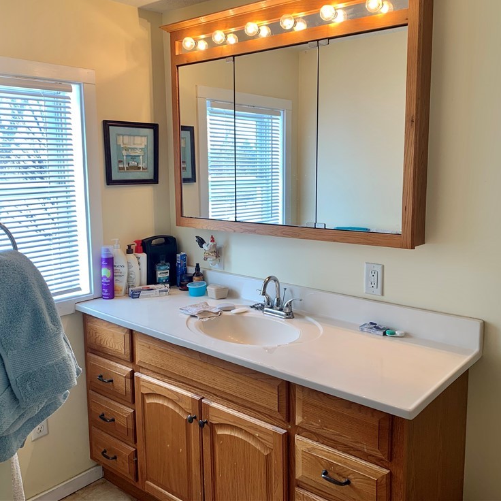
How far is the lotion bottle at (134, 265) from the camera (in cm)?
241.2
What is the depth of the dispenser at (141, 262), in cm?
246.8
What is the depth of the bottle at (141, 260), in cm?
246.8
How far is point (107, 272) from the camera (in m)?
2.290
